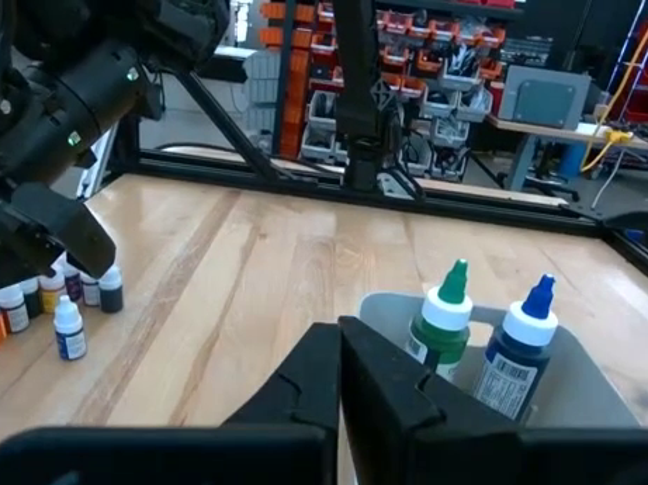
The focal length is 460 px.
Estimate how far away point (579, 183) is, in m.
3.56
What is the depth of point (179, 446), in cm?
3.5
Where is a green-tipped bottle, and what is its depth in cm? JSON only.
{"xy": [439, 328], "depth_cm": 26.9}
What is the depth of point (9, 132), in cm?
23.9
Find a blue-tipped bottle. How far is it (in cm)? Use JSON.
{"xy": [517, 357], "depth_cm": 26.6}
